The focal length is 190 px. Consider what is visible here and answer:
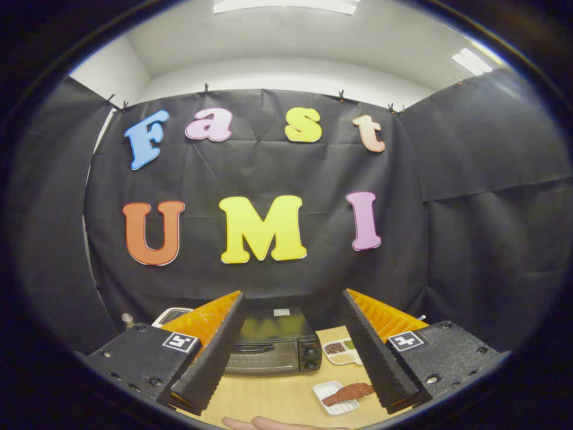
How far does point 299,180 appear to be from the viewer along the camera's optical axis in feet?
2.751

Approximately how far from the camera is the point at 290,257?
0.763 metres

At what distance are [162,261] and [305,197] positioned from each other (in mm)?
694

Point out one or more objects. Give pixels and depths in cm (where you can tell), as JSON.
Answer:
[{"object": "dish", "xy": [324, 390]}, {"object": "oven", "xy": [273, 345], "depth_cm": 34.3}, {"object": "light wooden table", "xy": [277, 397]}, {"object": "food", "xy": [348, 393]}]

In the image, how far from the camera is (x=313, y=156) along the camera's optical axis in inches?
34.12

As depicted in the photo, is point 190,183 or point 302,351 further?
point 190,183

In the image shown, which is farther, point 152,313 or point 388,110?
point 388,110

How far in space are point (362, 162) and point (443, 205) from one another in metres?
0.522

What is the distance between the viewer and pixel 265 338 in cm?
37.5

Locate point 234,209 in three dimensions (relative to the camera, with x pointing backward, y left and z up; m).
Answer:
(-0.761, 0.212, 0.027)

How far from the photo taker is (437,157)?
2.517 feet

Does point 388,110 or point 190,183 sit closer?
point 190,183

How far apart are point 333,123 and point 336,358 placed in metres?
1.233

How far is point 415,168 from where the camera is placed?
3.082 ft

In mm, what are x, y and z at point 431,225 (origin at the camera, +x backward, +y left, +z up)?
(-831, -795, -63)

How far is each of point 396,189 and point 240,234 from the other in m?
0.820

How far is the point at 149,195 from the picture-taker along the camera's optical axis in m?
0.681

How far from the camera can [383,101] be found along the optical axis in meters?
1.094
